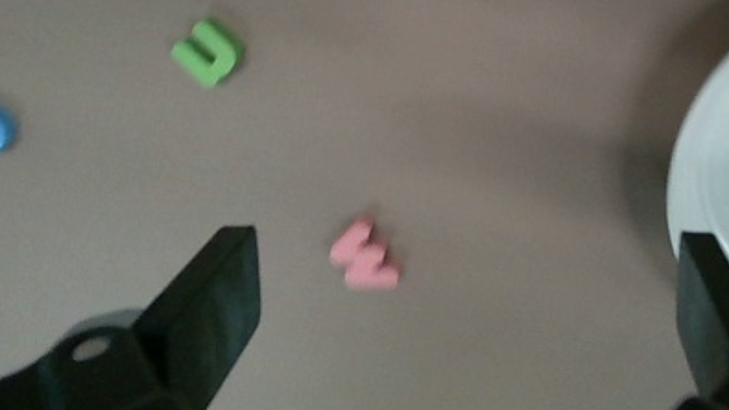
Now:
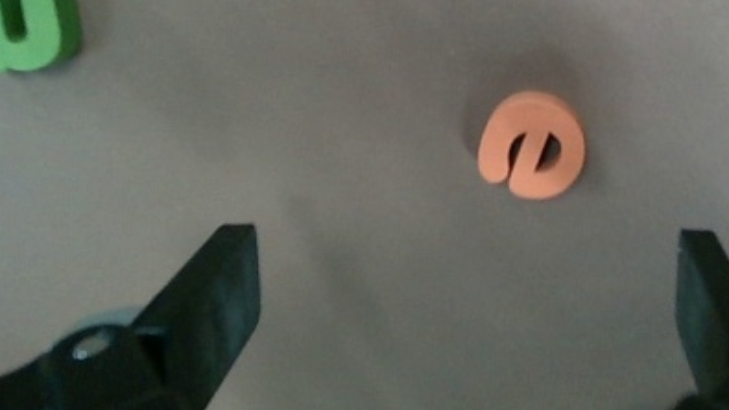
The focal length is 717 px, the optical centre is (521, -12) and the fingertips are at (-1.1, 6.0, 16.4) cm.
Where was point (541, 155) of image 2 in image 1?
out of view
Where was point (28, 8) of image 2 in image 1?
[208, 43]
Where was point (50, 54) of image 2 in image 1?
[232, 60]
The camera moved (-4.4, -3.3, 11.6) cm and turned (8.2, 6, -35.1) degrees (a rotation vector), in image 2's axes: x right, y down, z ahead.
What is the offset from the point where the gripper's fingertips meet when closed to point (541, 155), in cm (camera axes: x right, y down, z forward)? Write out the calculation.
Match in image 1: out of view, so can't triangulate
Depth: about 17.9 cm
Right of the camera = (x - centre x) * depth / focal length = (541 - 521) * 17.9 / 717 = 0.5 cm
Down from the camera = (y - centre y) * depth / focal length = (155 - (-12)) * 17.9 / 717 = 4.2 cm
Offset = (right, down, depth) - fingertips = (0.5, 4.2, 17.9) - (-1.1, 6.0, 16.4) = (1.6, -1.8, 1.5) cm
Would the fingertips close on that exact spot? no
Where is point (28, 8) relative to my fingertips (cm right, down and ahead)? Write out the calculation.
Match in image 1: (208, 43)
Lens distortion: small
Corrected for the turn = (208, 43) rotated by (-8.2, -6, 35.1) degrees = (114, -79)
Disparity in y = -79 - 8 = -87 px
Pixels from centre = -79 - (-12) = -67 px
Depth = (focal length * move down - pixels from centre * move ahead) / disparity = (717 * (-3.3) - (-67) * 11.6) / (-87) = (-2366.1 - (-777.2)) / (-87) = -1588.9 / (-87) = 18.3 cm
Right of the camera = (x - centre x) * depth / focal length = (28 - 521) * 18.3 / 717 = -12.6 cm
Down from the camera = (y - centre y) * depth / focal length = (8 - (-12)) * 18.3 / 717 = 0.5 cm
Offset = (right, down, depth) - fingertips = (-12.6, 0.5, 18.3) - (-1.1, 6.0, 16.4) = (-11.5, -5.5, 1.9) cm
Would the fingertips close on that exact spot? no
